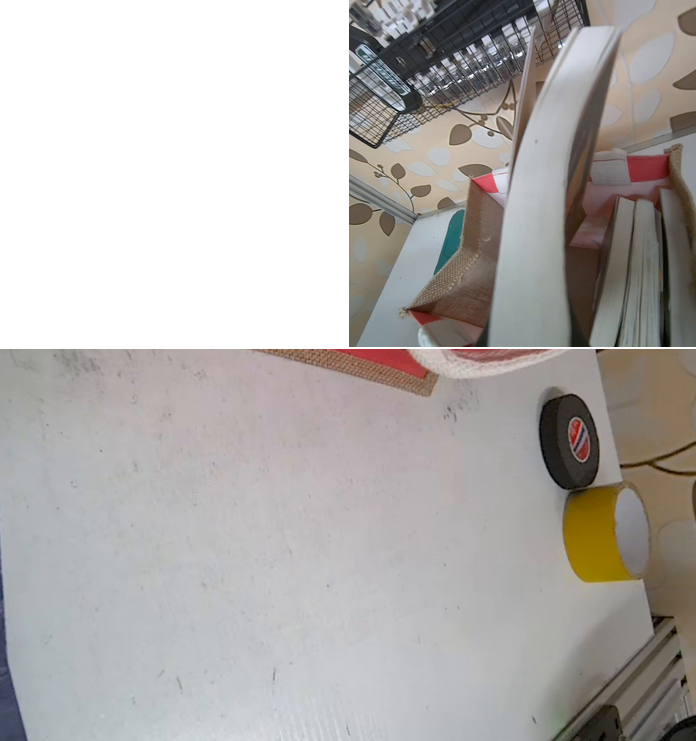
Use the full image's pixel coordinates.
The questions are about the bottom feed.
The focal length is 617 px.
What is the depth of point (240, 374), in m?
0.37
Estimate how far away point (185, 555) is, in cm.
32.7
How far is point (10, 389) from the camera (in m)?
0.28
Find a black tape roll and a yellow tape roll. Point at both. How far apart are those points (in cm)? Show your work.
Black tape roll: pixel (572, 441), depth ≈ 59.8 cm
Yellow tape roll: pixel (604, 547), depth ≈ 57.6 cm
Gap in the image plane ≈ 9.8 cm
Depth gap = 59.8 - 57.6 = 2.2 cm
Distance = √(gap in the image plane² + depth gap²) = √(9.8² + 2.2²) = 10.0 cm
